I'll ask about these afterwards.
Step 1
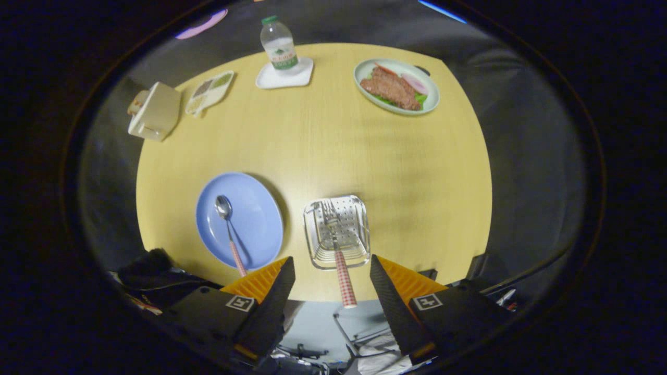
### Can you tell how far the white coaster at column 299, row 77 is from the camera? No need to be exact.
Somewhere near 0.29 meters.

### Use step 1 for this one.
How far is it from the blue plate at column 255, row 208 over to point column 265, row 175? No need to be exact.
~0.07 meters

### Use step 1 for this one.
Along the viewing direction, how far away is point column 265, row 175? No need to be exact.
About 0.30 meters from the camera.

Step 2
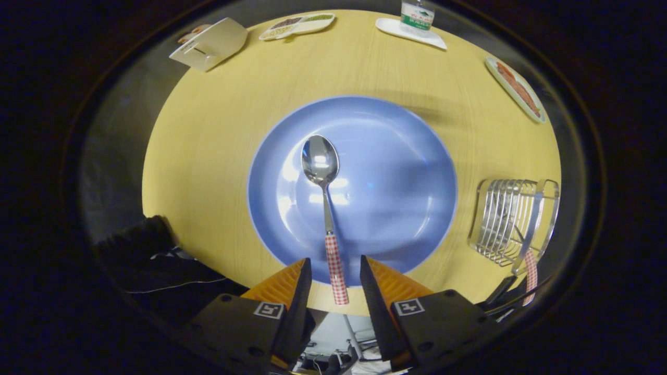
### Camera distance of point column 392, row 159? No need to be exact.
Estimated at 0.17 meters.

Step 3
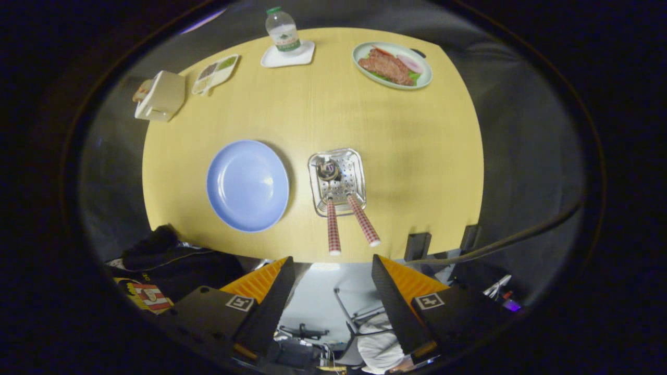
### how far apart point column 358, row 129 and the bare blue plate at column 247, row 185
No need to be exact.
~0.27 meters

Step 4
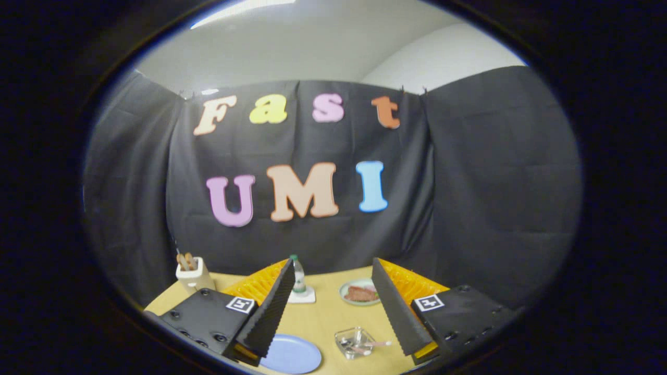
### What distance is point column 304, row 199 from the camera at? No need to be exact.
About 0.78 meters from the camera.

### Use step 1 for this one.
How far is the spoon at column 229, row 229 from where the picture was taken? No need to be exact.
About 0.29 meters.

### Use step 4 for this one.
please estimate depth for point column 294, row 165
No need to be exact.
0.77 meters.

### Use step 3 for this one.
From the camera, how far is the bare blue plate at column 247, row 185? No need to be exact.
The depth is 0.33 meters.

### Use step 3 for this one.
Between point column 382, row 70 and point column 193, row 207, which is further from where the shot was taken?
That would be point column 193, row 207.

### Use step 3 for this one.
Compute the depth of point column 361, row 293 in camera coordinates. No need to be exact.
It's about 1.14 meters away.

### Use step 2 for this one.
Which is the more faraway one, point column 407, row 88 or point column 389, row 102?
point column 407, row 88

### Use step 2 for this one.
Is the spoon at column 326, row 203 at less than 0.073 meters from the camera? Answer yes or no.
no

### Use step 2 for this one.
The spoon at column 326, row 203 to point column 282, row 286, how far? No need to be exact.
~0.11 meters

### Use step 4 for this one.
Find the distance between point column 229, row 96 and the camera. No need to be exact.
The camera is 0.68 meters from point column 229, row 96.

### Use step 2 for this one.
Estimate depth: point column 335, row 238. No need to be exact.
Depth: 0.17 meters.

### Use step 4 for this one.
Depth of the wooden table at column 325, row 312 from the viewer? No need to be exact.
Around 0.46 meters.

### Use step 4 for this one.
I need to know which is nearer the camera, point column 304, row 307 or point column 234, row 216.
point column 304, row 307

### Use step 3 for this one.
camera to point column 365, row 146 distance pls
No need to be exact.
Roughly 0.32 meters from the viewpoint.

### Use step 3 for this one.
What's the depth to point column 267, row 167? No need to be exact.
It's 0.32 meters away.

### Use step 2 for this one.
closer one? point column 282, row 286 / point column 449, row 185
I'd say point column 282, row 286.

